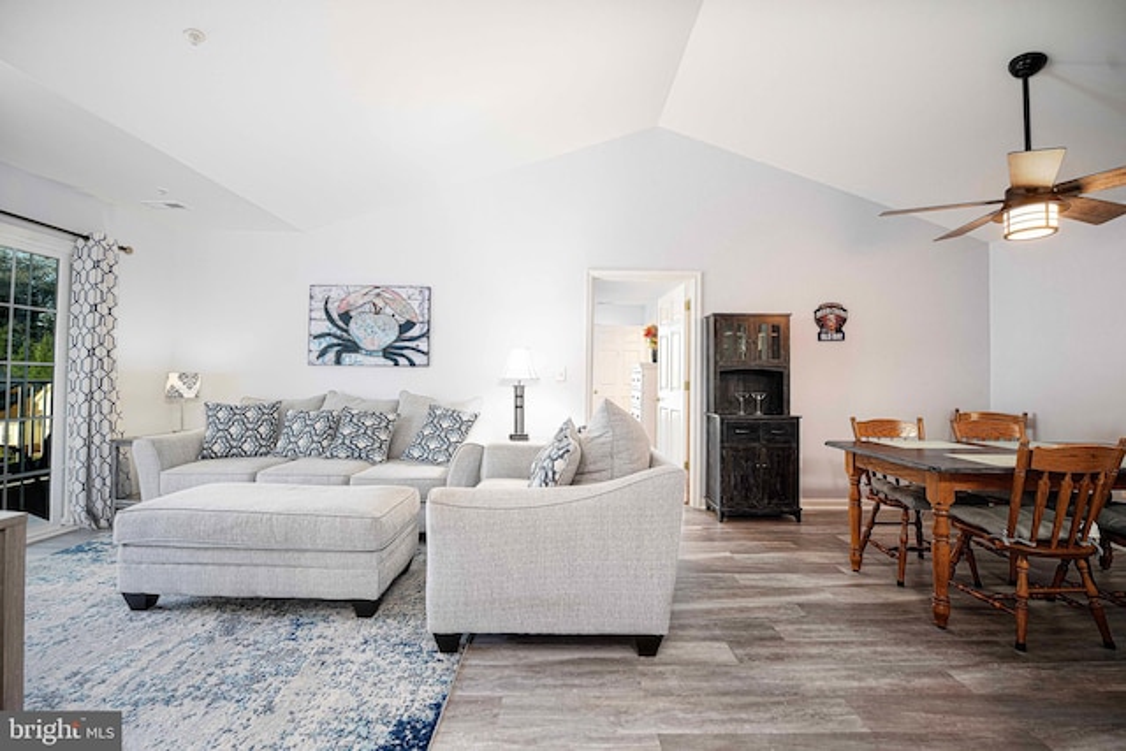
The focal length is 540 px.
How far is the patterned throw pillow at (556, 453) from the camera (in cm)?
235.0
